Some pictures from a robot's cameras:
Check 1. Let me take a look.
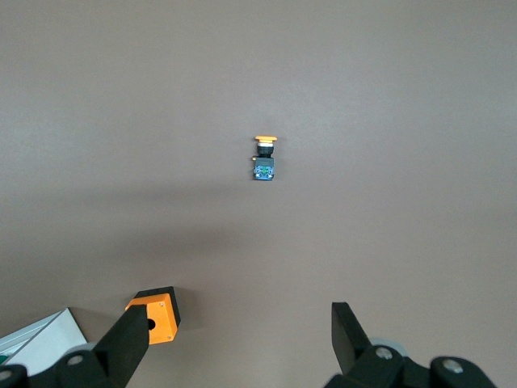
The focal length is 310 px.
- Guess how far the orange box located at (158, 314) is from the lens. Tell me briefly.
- Roughly 551 millimetres from the viewpoint.
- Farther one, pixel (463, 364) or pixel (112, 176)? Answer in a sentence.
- It would be pixel (112, 176).
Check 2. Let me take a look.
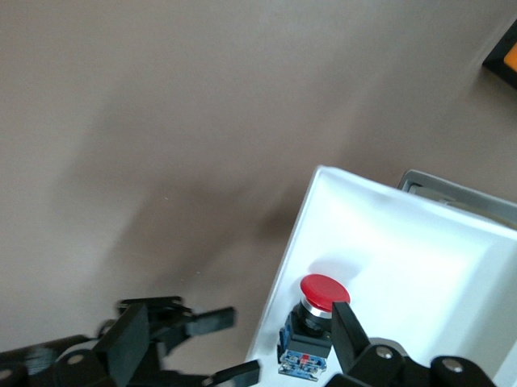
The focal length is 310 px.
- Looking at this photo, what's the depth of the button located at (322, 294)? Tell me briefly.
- About 229 millimetres.
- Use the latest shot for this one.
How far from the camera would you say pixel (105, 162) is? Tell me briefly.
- About 384 millimetres.
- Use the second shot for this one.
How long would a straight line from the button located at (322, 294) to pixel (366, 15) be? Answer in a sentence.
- It comes to 295 millimetres.
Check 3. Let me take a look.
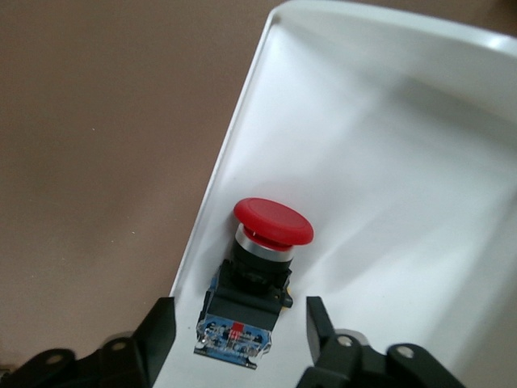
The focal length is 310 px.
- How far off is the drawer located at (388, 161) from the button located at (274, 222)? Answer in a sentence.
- It's about 68 millimetres.
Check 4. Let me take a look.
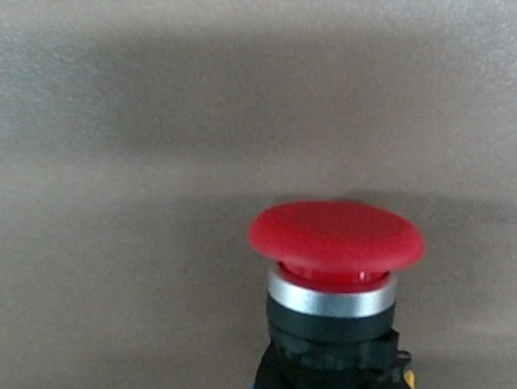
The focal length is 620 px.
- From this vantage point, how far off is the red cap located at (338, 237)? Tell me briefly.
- Approximately 136 millimetres.
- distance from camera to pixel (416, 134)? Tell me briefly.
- 152 millimetres, roughly.
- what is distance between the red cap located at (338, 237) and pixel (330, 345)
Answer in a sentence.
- They're about 24 millimetres apart.
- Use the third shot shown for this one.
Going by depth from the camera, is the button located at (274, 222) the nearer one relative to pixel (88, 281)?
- yes
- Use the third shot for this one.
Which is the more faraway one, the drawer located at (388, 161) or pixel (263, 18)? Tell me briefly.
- Farther: pixel (263, 18)
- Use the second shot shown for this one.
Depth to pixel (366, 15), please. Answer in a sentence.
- Pixel (366, 15) sits about 334 millimetres away.
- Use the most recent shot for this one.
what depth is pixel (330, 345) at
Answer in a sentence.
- I'd say 135 millimetres.
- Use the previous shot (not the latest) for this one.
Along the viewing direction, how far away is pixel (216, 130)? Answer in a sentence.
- I'd say 302 millimetres.
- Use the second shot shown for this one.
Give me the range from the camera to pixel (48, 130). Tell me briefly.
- Roughly 373 millimetres from the viewpoint.
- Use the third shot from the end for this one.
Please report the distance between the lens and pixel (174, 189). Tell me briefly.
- 393 millimetres or so.
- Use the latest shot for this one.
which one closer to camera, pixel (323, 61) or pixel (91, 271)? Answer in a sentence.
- Pixel (323, 61) is the nearer one.
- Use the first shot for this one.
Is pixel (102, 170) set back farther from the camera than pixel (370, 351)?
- yes
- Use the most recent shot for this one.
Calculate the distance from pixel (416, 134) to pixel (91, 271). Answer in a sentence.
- My estimate is 98 millimetres.
